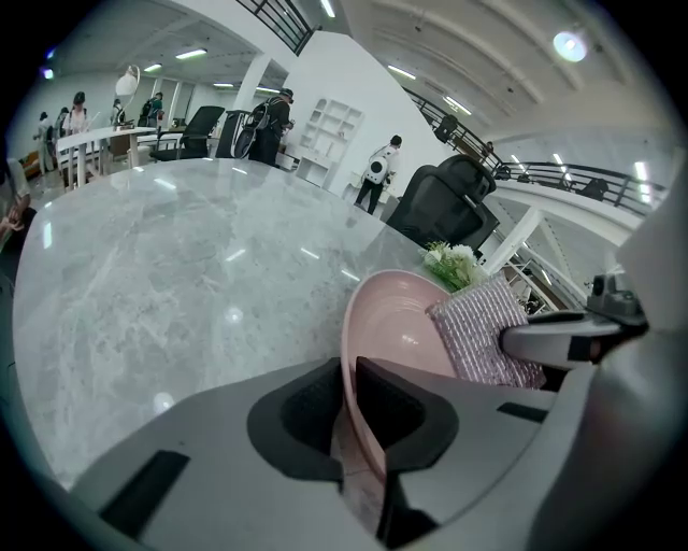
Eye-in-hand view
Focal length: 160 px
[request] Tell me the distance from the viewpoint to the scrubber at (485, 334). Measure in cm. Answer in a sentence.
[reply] Its depth is about 10.4cm.
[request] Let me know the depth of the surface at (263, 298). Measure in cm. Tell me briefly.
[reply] 12.4cm or so.
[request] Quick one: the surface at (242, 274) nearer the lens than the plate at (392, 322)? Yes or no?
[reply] Yes
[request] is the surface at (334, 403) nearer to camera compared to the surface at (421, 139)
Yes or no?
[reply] Yes
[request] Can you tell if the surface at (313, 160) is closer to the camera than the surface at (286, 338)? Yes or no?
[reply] No
